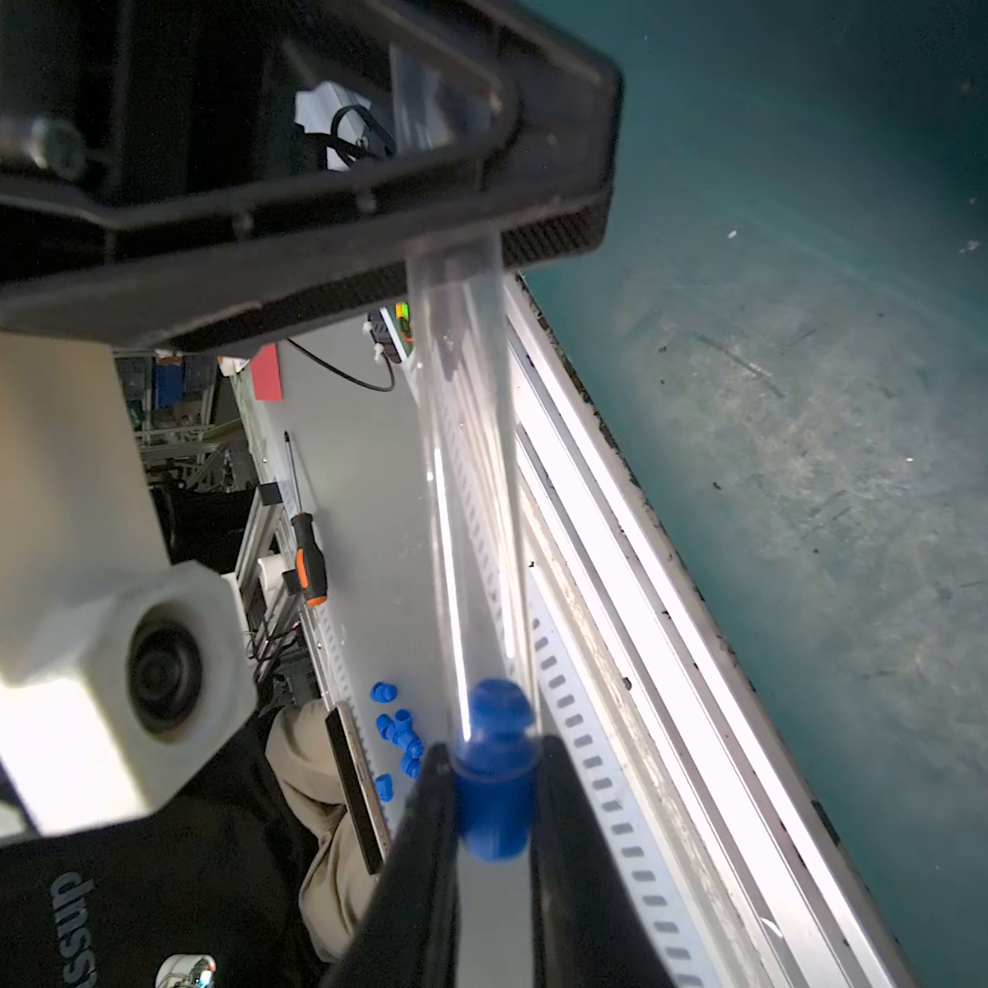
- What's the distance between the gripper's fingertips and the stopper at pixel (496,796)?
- 1.7 centimetres
